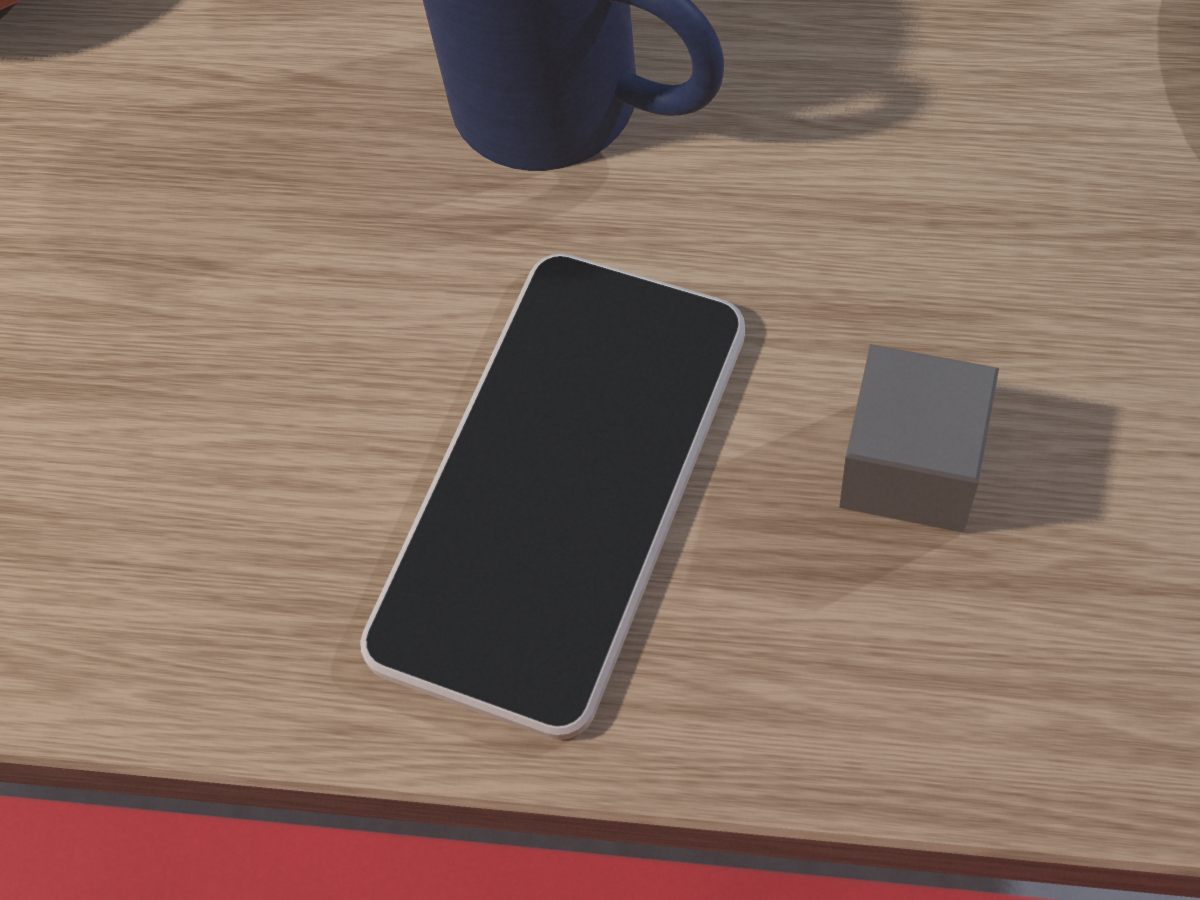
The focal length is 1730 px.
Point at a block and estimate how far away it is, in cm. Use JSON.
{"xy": [918, 438], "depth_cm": 48.9}
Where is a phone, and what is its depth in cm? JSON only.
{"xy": [555, 496], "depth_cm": 52.1}
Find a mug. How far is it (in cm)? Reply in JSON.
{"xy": [560, 74], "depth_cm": 54.0}
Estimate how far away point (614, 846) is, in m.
1.271
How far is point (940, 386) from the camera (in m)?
0.495
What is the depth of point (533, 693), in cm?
49.5
